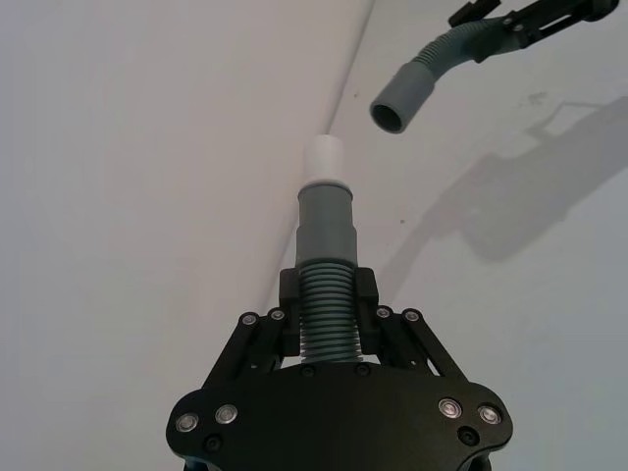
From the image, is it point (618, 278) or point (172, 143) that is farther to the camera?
point (172, 143)

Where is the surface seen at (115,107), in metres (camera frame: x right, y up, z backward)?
(-0.165, 0.109, -0.321)

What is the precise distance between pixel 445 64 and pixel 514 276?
0.542ft

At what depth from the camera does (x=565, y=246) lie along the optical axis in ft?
0.95

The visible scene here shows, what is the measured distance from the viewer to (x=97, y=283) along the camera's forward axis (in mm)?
295

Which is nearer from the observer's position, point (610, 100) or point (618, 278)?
point (618, 278)

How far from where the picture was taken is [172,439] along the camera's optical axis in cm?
8.4

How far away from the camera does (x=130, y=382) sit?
1.026 feet

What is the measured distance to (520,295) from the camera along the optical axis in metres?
0.28

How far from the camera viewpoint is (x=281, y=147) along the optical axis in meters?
0.48

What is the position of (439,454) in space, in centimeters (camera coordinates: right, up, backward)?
(2.6, -4.5, -7.9)

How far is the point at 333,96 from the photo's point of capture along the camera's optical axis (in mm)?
556

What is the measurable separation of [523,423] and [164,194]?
0.33 meters

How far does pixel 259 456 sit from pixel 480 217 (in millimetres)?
314

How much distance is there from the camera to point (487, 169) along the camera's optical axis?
1.210 ft

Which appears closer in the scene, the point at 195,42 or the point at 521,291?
the point at 521,291

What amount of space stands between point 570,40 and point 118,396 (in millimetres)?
562

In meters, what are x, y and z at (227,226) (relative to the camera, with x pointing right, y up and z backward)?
(-0.092, 0.012, -0.415)

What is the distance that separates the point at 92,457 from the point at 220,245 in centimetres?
20.8

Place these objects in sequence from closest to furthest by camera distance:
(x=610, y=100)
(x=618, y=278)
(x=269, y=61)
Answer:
1. (x=618, y=278)
2. (x=610, y=100)
3. (x=269, y=61)

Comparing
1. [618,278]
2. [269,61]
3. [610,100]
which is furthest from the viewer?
[269,61]

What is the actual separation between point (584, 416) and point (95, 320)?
0.34 m

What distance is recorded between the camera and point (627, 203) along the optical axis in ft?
0.94
